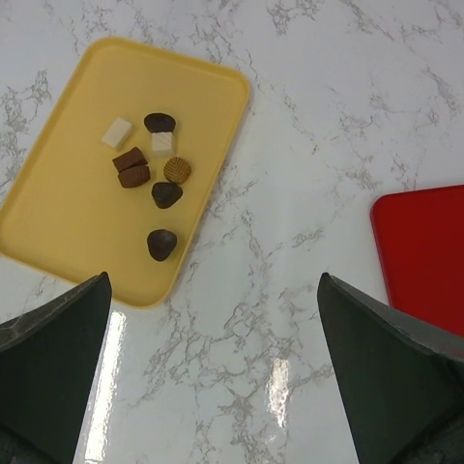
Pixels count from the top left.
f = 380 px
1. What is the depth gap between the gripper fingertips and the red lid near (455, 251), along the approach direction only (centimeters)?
15.7
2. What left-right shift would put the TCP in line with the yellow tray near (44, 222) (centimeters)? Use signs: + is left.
19.4
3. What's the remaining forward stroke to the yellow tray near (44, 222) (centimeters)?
20.8
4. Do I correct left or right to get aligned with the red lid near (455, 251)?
right
